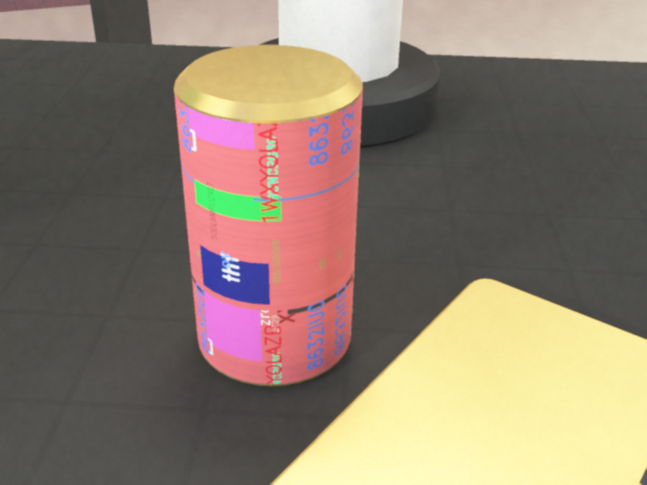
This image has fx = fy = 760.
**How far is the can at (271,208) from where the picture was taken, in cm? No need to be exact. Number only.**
26

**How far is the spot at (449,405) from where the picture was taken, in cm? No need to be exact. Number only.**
28

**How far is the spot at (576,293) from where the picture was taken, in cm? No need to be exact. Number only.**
36

